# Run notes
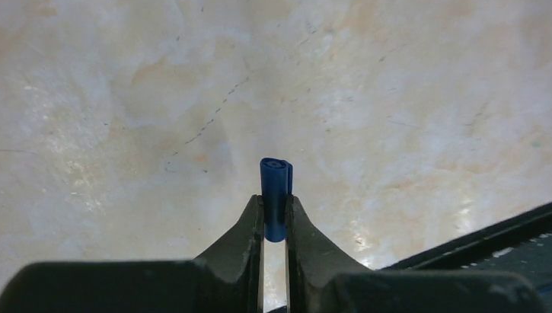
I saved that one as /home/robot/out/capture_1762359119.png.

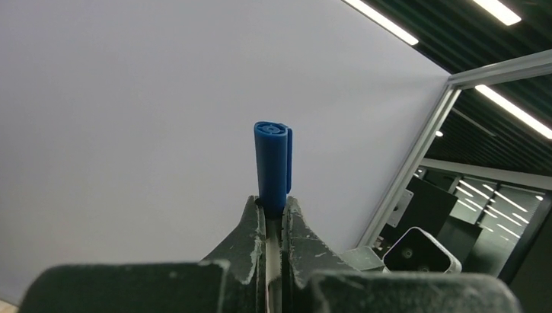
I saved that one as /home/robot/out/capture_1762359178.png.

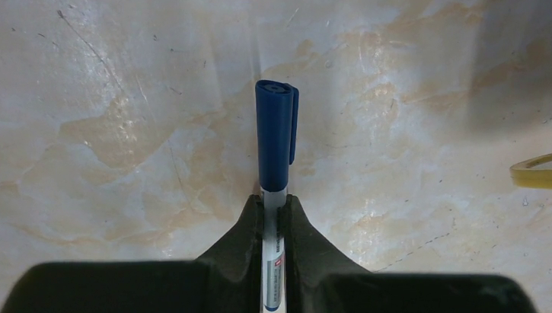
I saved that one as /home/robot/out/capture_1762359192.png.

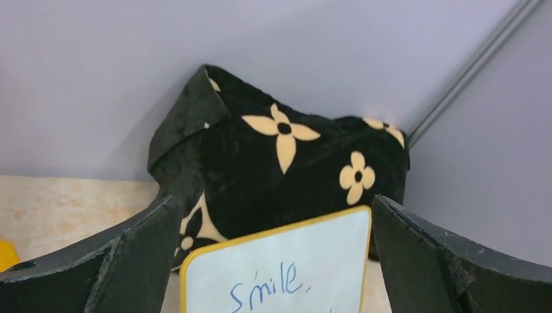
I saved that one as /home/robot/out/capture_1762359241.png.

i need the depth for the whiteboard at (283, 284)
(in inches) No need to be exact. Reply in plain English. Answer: The distance between the lens and the whiteboard at (283, 284) is 18 inches.
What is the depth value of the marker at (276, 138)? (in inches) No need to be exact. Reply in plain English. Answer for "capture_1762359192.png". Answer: From where the picture was taken, the marker at (276, 138) is about 4 inches away.
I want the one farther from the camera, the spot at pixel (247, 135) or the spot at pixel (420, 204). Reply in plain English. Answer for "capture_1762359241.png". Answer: Between the spot at pixel (247, 135) and the spot at pixel (420, 204), the object deeper in the scene is the spot at pixel (420, 204).
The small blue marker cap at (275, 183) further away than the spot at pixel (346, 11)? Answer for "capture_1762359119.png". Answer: no
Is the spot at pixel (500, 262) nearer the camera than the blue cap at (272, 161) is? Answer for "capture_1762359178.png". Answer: no
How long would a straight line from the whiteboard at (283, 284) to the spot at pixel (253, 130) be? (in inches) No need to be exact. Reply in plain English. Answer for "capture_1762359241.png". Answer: As the crow flies, the whiteboard at (283, 284) to the spot at pixel (253, 130) is 10 inches.
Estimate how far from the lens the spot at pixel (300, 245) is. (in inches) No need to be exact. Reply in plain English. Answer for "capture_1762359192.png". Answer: From the lens, the spot at pixel (300, 245) is about 4 inches away.
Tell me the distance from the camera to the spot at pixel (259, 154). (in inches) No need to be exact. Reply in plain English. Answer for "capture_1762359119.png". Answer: The image puts the spot at pixel (259, 154) at a depth of 8 inches.
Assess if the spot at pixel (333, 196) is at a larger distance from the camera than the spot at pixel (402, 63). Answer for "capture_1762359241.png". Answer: no
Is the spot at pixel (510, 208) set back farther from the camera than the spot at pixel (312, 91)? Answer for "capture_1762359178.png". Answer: yes
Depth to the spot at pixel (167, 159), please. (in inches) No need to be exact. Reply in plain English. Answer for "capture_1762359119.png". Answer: The range from the camera to the spot at pixel (167, 159) is 7 inches.
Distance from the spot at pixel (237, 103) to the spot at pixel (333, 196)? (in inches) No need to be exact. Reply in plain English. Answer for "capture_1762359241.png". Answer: A string stretched from the spot at pixel (333, 196) to the spot at pixel (237, 103) would measure 10 inches.
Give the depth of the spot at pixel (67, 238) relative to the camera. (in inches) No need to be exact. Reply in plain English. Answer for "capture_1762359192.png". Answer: The camera is separated from the spot at pixel (67, 238) by 6 inches.
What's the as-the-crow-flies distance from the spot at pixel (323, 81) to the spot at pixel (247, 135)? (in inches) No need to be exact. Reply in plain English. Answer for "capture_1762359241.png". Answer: distance from the spot at pixel (323, 81) to the spot at pixel (247, 135) is roughly 10 inches
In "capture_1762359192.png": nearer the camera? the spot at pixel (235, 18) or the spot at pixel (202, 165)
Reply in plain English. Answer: In the depth comparison of the spot at pixel (235, 18) and the spot at pixel (202, 165), the closer one is the spot at pixel (235, 18).
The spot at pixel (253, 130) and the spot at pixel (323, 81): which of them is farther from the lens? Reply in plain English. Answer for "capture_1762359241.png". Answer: Of the spot at pixel (253, 130) and the spot at pixel (323, 81), the camera is farther from the spot at pixel (323, 81).
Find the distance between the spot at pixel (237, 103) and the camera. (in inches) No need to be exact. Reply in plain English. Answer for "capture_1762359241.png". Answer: In camera coordinates, the spot at pixel (237, 103) has a depth of 24 inches.
